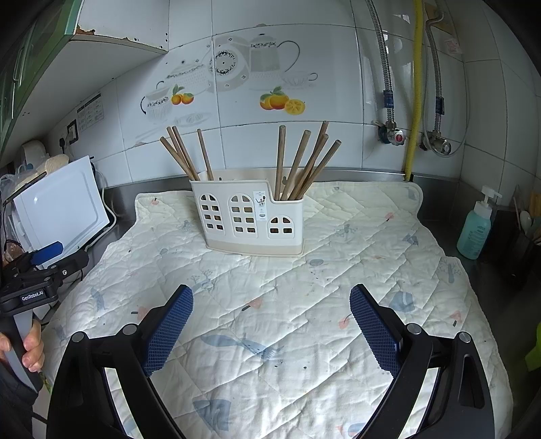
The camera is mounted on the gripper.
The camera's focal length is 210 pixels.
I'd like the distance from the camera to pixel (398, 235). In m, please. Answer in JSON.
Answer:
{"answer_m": 0.390}
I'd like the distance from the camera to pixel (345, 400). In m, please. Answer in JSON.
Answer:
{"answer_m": 0.149}
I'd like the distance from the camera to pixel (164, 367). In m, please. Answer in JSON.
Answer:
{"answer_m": 0.191}
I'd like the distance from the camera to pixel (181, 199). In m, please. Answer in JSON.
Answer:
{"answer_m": 0.514}
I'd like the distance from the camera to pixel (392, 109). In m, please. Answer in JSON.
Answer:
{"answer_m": 0.331}
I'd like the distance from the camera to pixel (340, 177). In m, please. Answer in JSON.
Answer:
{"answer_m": 0.445}
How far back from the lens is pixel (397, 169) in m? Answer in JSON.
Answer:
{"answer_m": 0.431}
